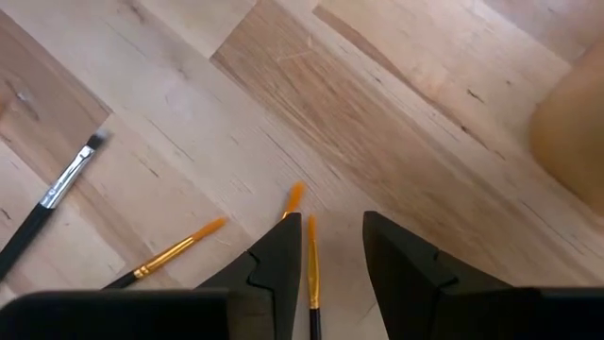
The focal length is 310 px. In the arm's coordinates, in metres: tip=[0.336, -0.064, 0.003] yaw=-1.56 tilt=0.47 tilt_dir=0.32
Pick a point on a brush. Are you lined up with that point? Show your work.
Brush: at (311, 260)
Going straight down, the gripper lands at: (339, 218)
Error right in the picture ≈ -0.011 m
Error up in the picture ≈ -0.017 m
Picture right, in the arm's axes = (cos(yaw), sin(yaw)) = (cos(-1.56), sin(-1.56)) = (0.011, -1.000)
Picture up, in the arm's axes = (-sin(yaw), cos(yaw)) = (1.000, 0.011)
Move = error right × picture right + error up × picture up = -0.011 × (0.011, -1.000) + (-0.017) × (1.000, 0.011) = (-0.017, 0.011) m
Target = tip + move = (0.336, -0.064) + (-0.017, 0.011) = (0.319, -0.053) m
Length of the move = √((-0.017)² + 0.011²) = 0.02025 m
Lined up (within 0.02 m)? 0.02025 ≥ 0.02, so no
